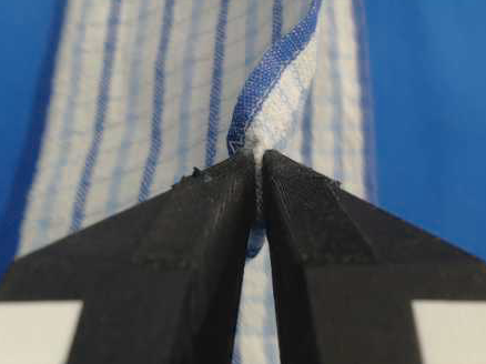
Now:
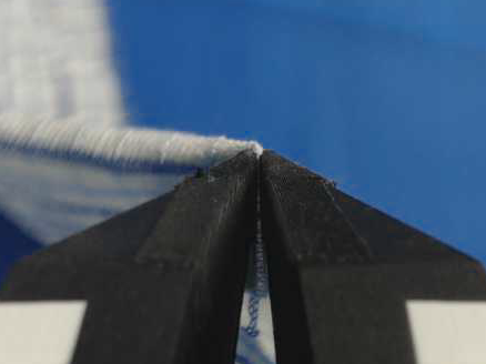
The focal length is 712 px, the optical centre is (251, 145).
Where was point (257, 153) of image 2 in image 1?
on the gripper
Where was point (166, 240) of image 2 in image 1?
on the gripper
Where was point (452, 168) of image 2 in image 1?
out of view
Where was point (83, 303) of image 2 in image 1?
on the gripper
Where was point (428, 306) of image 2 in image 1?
on the gripper
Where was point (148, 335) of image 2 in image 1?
on the gripper
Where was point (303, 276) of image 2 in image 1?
on the gripper
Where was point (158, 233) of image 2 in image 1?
on the gripper
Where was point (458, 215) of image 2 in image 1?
out of view
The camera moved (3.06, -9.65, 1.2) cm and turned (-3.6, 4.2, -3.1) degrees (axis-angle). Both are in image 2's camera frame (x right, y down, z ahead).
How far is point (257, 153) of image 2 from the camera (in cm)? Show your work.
Same point in image 1: it moves with the camera, so can't triangulate
Estimated depth ≈ 16.1 cm
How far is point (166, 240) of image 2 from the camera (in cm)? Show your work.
Same point in image 1: it moves with the camera, so can't triangulate
Estimated depth ≈ 9.4 cm
